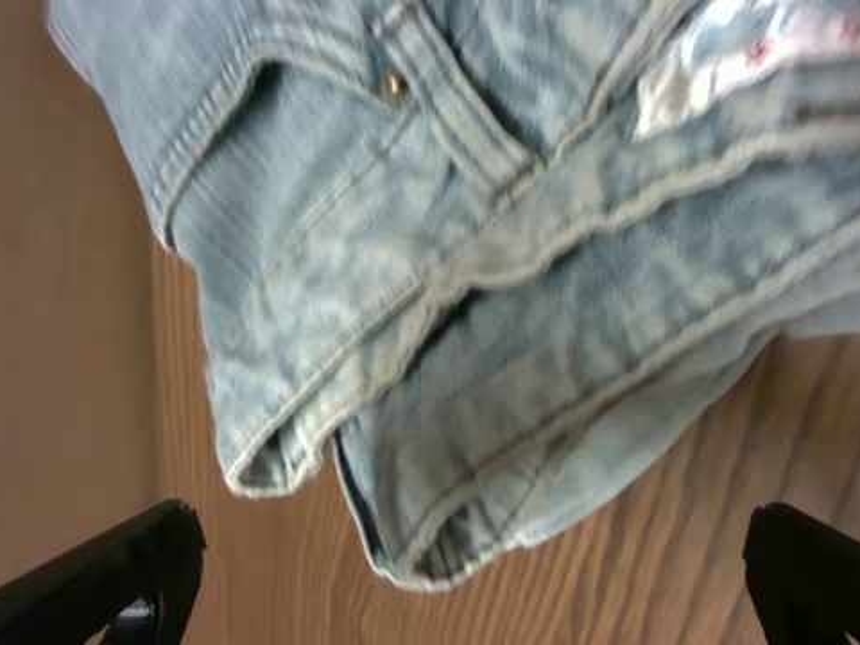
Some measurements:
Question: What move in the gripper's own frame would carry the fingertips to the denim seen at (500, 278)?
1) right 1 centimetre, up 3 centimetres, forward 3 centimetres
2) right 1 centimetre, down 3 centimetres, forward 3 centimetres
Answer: 1)

